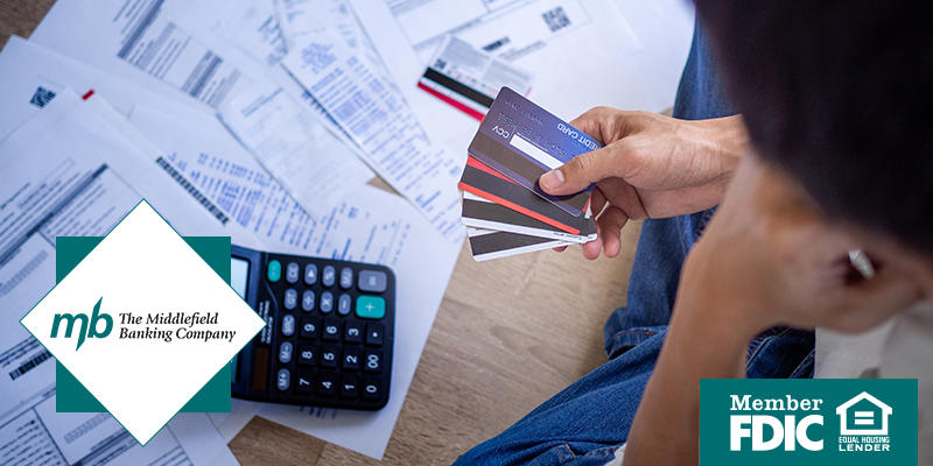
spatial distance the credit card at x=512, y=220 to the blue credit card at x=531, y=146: 2.1 in.
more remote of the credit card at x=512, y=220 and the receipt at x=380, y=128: The receipt.
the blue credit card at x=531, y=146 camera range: 18.1 in.
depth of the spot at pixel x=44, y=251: 18.8 in.
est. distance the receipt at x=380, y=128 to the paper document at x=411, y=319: 6.3 in.
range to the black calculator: 18.6 in.
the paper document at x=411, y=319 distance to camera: 19.7 in.
